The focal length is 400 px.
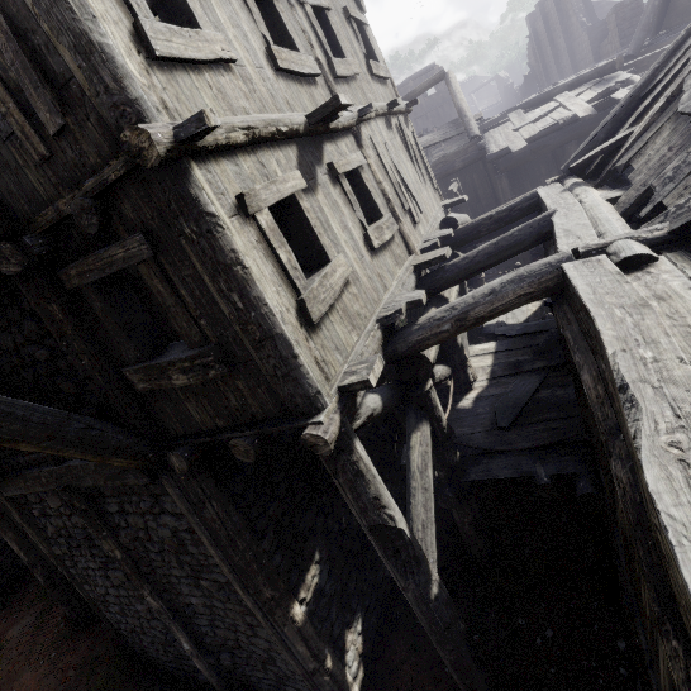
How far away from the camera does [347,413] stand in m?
4.16

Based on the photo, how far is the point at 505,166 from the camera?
570 inches

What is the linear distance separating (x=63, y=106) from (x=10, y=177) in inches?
44.0

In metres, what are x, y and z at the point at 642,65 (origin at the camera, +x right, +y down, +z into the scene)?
(10.28, -9.78, 14.11)

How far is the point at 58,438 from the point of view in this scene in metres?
4.00

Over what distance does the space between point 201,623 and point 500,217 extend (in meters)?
9.25

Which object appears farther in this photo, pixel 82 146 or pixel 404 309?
pixel 404 309

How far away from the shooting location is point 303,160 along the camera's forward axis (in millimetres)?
5076

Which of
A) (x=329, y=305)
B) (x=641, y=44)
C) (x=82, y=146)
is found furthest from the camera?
(x=641, y=44)

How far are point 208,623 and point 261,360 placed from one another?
541 cm

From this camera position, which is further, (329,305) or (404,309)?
(404,309)

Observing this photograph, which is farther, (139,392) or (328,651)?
(328,651)

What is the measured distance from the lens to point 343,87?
7129 millimetres

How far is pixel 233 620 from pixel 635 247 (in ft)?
23.4

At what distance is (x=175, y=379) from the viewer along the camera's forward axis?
419cm

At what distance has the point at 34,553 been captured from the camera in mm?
9265

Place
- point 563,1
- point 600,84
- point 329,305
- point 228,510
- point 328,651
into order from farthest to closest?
point 563,1, point 600,84, point 328,651, point 228,510, point 329,305

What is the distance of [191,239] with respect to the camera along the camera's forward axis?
132 inches

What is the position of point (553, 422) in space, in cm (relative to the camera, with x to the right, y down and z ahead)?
(328, 120, 665)

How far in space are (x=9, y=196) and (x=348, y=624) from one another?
749 cm

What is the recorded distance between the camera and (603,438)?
3006 millimetres

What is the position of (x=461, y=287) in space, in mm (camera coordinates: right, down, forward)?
(2689, -1373, 9579)

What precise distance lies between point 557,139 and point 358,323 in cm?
1297
